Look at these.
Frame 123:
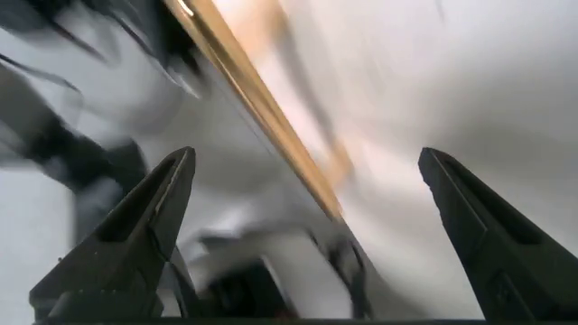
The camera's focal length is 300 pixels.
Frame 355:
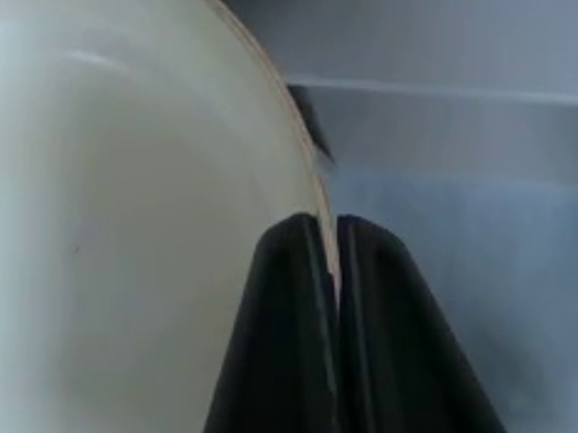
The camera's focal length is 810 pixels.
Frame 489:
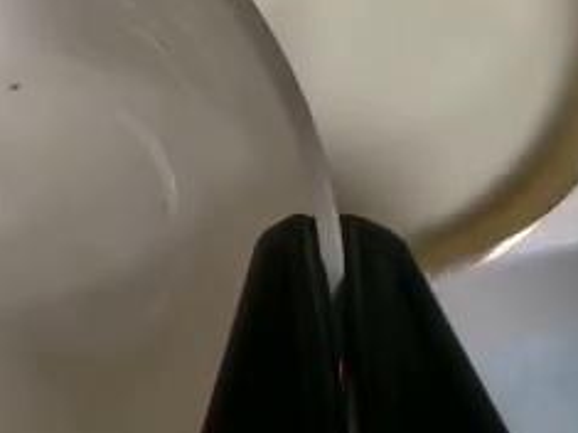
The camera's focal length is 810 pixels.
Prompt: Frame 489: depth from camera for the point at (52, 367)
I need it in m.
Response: Approx. 0.193 m

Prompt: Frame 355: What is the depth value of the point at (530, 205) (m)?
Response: Approx. 0.962 m

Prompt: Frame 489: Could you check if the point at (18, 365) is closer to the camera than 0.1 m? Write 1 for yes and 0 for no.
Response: 0

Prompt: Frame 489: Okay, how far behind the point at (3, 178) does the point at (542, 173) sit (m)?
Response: Approx. 0.050 m

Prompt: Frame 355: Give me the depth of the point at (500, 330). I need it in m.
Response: Approx. 0.953 m

